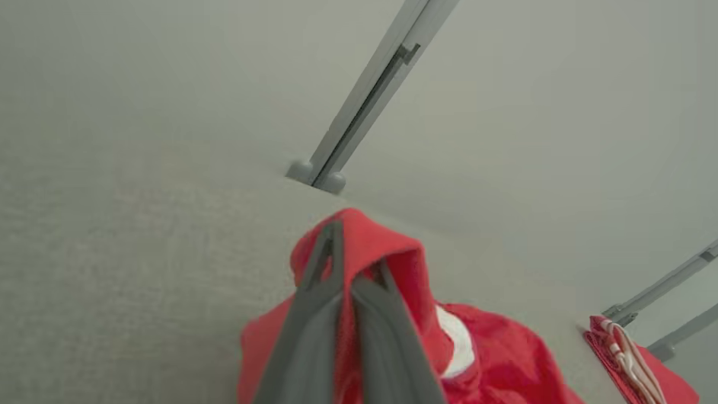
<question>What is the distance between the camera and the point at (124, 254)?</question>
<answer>0.202 m</answer>
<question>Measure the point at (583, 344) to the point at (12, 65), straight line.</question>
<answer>0.830 m</answer>
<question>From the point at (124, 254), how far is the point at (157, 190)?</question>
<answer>0.065 m</answer>
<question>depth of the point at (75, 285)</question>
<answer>0.175 m</answer>
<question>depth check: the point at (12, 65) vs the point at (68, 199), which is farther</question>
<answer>The point at (12, 65)</answer>
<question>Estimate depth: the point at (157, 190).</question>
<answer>0.255 m</answer>
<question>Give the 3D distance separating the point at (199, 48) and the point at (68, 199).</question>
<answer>0.385 m</answer>
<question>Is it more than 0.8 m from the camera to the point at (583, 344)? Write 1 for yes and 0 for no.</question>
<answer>0</answer>
